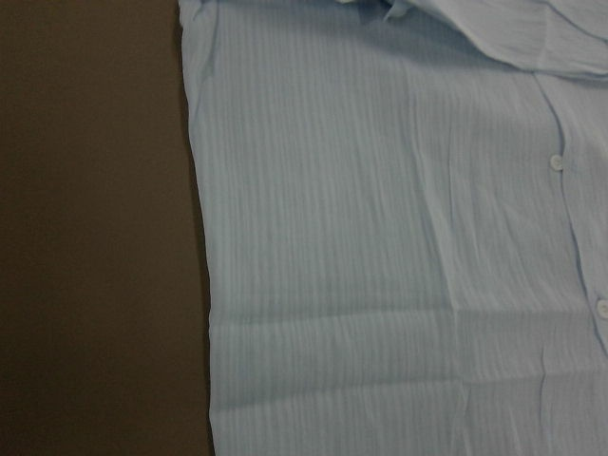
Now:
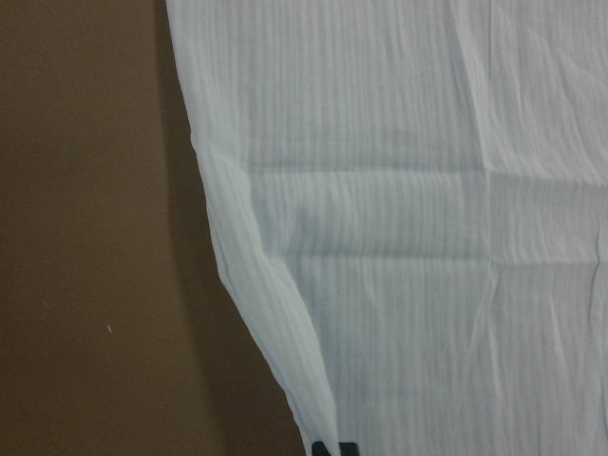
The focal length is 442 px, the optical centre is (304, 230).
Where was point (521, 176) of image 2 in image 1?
[480, 308]
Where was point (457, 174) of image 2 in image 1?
[431, 311]
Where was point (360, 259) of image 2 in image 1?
[361, 388]
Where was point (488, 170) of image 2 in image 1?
[455, 309]
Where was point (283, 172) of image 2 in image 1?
[298, 320]
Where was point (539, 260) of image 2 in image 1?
[498, 377]
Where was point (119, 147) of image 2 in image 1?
[170, 310]
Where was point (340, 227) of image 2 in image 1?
[344, 363]
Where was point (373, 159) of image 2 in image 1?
[367, 303]
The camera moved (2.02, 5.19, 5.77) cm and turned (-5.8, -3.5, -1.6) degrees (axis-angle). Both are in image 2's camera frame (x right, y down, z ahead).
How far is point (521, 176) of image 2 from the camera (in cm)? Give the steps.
Match in image 1: (480, 308)
Lens distortion: small
With the camera's turn undone = (480, 308) rotated by (5.8, 3.5, 1.6) degrees = (508, 269)
Parallax in y = 269 - 176 = 93 px
Pixels from centre = 269 - 230 = 39 px
Depth = (focal length · move down - pixels from centre · move ahead) / parallax = (442 · 5.19 - 39 · 5.77) / 93 = (2293.98 - 225.03) / 93 = 2068.95 / 93 = 22.2 cm
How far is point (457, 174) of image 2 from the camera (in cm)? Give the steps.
Match in image 1: (431, 311)
Lens distortion: small
With the camera's turn undone = (431, 311) rotated by (5.8, 3.5, 1.6) degrees = (457, 270)
Parallax in y = 270 - 174 = 96 px
Pixels from centre = 270 - 230 = 40 px
Depth = (focal length · move down - pixels from centre · move ahead) / parallax = (442 · 5.19 - 40 · 5.77) / 96 = (2293.98 - 230.8) / 96 = 2063.18 / 96 = 21.5 cm
